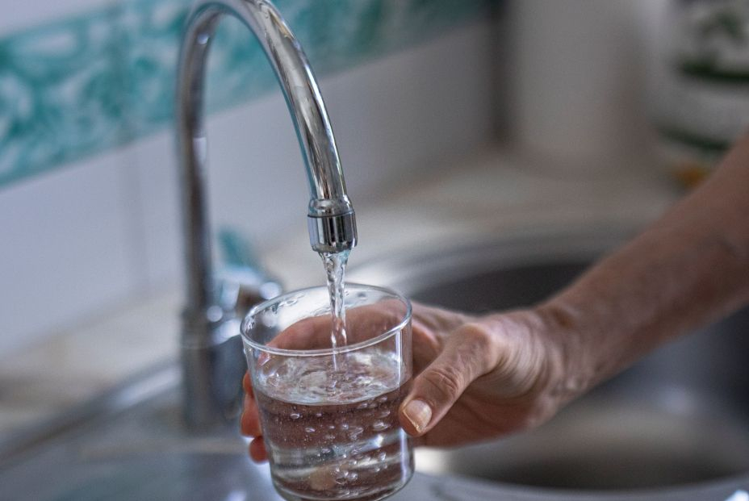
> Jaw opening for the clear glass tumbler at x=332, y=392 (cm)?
7.1 cm
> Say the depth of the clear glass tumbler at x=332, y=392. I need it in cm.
73.2 cm
